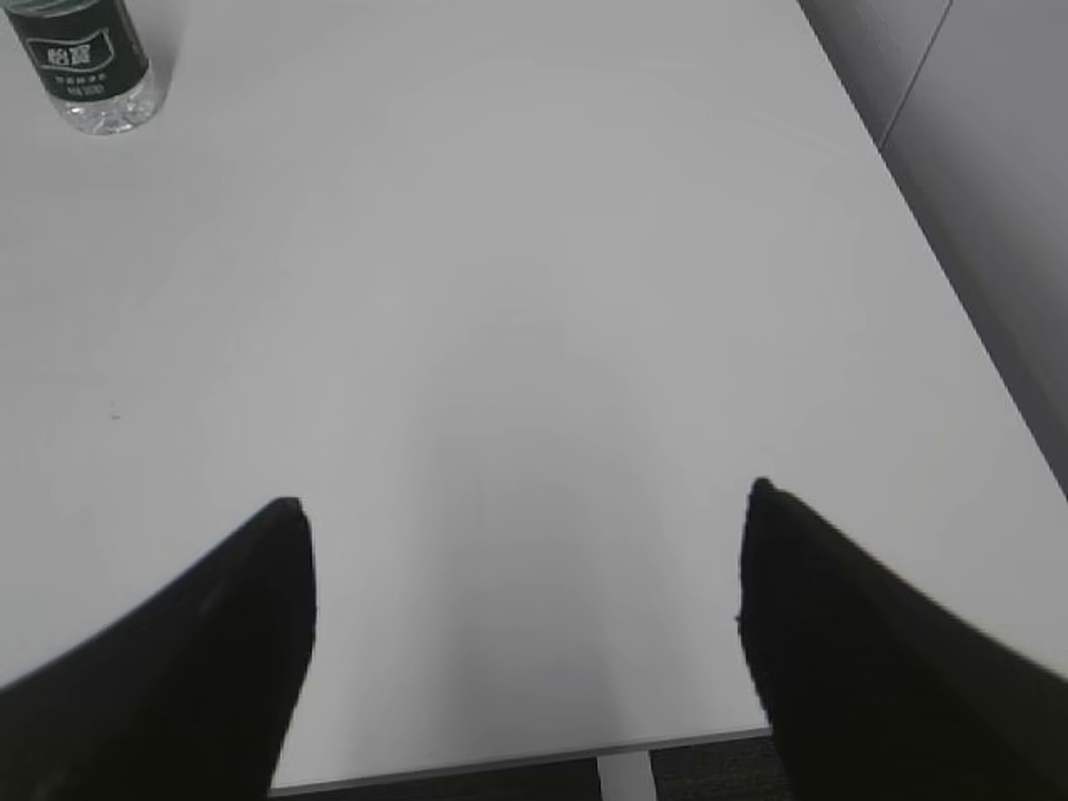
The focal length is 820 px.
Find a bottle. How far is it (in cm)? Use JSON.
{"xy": [84, 45], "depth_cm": 44.6}
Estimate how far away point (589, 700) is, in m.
0.322
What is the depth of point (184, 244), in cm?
44.7
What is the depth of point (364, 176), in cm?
48.7
